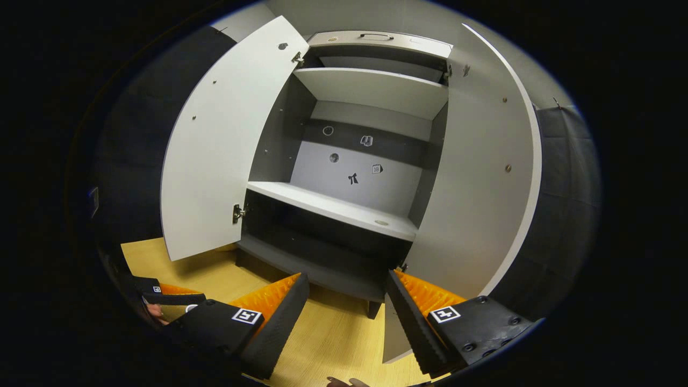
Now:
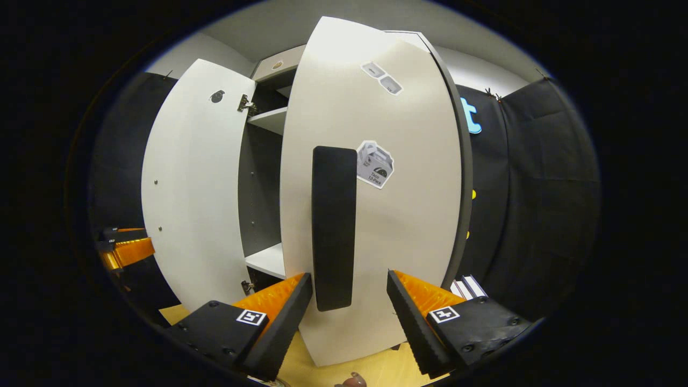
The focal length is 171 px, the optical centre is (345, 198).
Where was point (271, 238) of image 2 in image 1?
[273, 174]
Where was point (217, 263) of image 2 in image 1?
[223, 175]
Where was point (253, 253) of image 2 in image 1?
[255, 181]
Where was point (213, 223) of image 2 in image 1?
[237, 136]
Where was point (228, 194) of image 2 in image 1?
[259, 118]
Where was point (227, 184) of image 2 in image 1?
[262, 110]
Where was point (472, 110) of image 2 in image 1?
hidden
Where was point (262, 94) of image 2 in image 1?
[308, 56]
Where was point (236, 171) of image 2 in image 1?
[272, 103]
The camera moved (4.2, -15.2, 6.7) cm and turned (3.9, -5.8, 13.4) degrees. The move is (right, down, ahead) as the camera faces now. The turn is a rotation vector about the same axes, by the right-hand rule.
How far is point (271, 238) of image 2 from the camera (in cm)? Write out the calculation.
Same point in image 1: (273, 174)
Lens distortion: too large to triangulate
Depth ≈ 51.5 cm
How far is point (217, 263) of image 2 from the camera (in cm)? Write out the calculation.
Same point in image 1: (223, 175)
Lens distortion: too large to triangulate
Depth ≈ 29.8 cm
